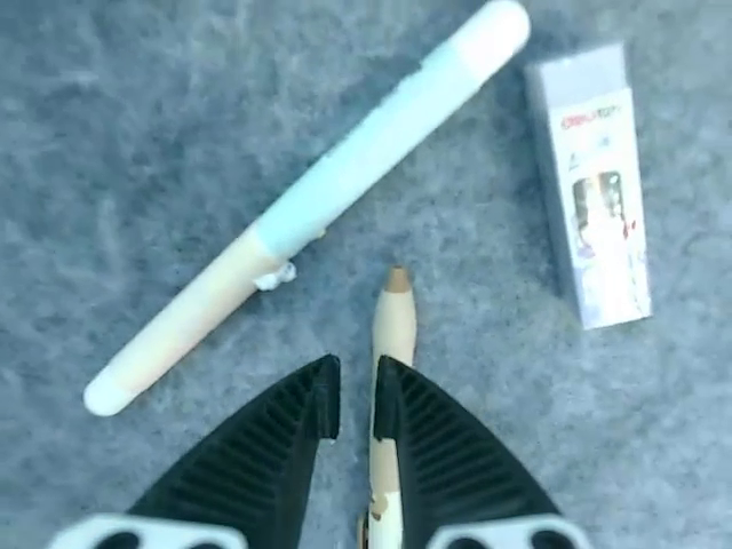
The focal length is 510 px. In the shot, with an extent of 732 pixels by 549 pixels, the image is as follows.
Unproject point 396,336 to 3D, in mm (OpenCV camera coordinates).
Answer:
(5, 16, 133)

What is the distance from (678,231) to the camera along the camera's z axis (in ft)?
0.414

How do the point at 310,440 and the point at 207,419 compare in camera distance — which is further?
the point at 207,419

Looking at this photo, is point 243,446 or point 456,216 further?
point 456,216

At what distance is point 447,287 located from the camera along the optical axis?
13.2 centimetres

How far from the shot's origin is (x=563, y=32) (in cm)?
11.0

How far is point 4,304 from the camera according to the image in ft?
0.441

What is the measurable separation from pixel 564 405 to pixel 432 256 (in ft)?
0.195

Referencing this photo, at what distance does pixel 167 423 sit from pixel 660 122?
5.88 inches

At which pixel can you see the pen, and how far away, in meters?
(310,206), 0.115 meters

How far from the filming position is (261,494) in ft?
0.277

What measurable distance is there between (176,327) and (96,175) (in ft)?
0.132

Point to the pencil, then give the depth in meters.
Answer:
(397, 315), 0.130 meters

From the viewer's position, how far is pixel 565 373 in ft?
0.467

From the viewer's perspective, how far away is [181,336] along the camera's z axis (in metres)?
0.128

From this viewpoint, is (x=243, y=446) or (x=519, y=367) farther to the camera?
(x=519, y=367)

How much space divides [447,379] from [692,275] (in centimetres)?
6.8

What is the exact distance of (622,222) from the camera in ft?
0.360

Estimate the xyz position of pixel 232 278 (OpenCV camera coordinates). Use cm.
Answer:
(-3.4, 0.1, 12.1)
